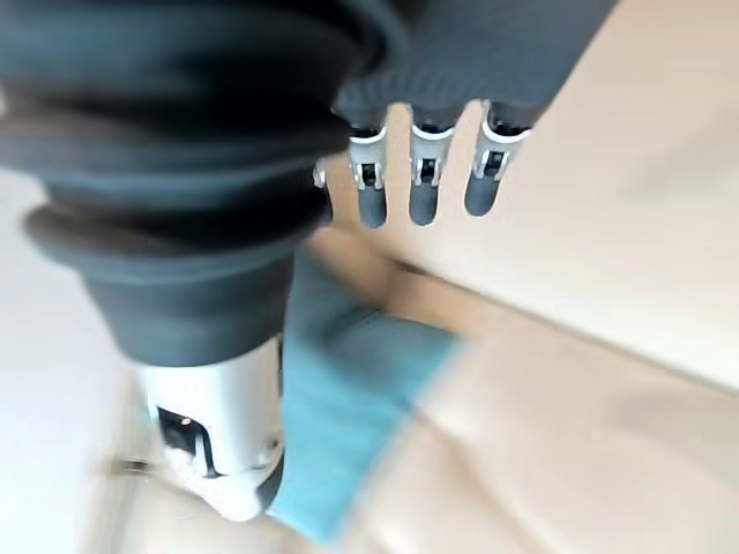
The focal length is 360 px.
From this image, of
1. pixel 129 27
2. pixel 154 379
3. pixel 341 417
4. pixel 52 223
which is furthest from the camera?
pixel 341 417

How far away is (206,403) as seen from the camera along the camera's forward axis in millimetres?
116

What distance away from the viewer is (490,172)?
0.16 metres

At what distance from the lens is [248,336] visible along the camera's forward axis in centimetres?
10.3

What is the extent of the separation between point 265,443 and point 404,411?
0.37m

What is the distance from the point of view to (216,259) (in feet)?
0.22

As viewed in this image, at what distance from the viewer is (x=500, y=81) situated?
0.238 feet

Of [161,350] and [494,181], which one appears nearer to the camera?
[161,350]

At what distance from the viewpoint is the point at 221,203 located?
0.06 metres

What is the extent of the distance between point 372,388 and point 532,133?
33.7 cm

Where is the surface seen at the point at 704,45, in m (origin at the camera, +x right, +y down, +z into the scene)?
(0.180, -0.126, 0.180)

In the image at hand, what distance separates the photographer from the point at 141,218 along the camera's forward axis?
6.0 cm

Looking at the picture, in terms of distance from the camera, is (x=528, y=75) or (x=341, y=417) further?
(x=341, y=417)

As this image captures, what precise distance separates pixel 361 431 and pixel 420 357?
5.15 inches

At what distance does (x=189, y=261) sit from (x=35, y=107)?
29 millimetres

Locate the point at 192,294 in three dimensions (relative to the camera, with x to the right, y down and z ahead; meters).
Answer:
(-0.037, 0.000, 0.085)

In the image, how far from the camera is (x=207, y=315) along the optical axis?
0.298 ft

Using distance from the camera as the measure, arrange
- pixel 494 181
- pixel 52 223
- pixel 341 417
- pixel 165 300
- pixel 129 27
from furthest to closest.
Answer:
pixel 341 417 > pixel 494 181 > pixel 165 300 > pixel 52 223 > pixel 129 27

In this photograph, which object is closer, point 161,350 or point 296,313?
point 161,350

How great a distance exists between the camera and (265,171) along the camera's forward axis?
60 millimetres

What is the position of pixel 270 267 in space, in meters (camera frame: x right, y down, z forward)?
(-0.020, -0.006, 0.089)

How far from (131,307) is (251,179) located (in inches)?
1.88

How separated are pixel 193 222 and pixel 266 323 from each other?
0.05 metres
